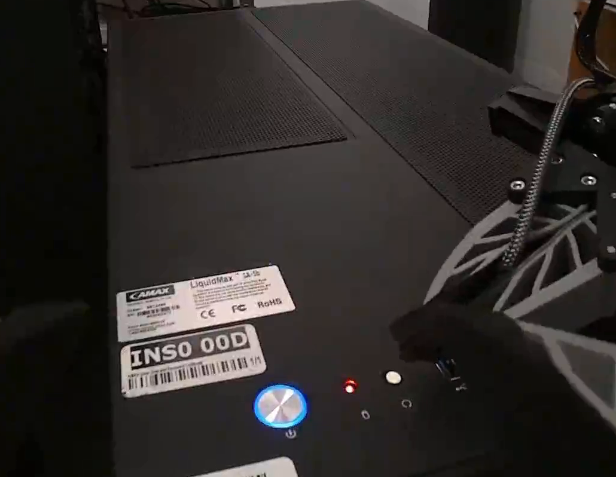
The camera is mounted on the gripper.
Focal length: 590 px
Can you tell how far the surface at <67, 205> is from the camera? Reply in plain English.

I'd estimate 516 mm.

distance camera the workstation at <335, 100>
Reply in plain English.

428 mm or so.

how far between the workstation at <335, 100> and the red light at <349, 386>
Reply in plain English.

Best guess: 268 mm.

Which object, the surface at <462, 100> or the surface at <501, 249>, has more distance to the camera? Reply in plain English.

The surface at <462, 100>, it's more distant.

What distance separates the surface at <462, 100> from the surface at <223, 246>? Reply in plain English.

About 245 mm, straight-line.

